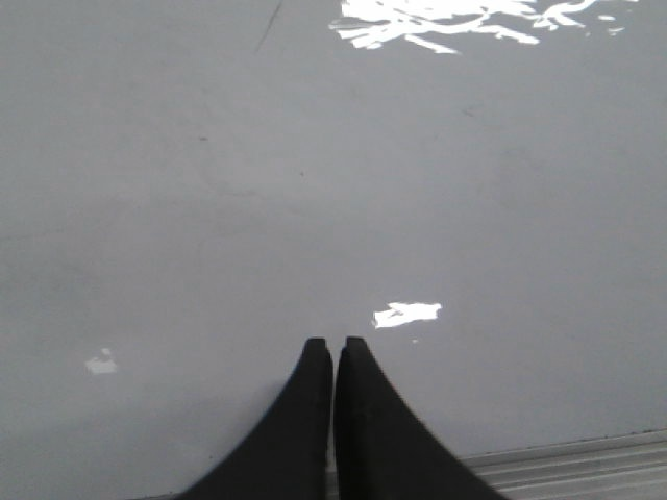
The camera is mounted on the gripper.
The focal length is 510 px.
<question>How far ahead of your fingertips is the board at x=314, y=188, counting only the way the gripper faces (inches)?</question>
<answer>around 2 in</answer>
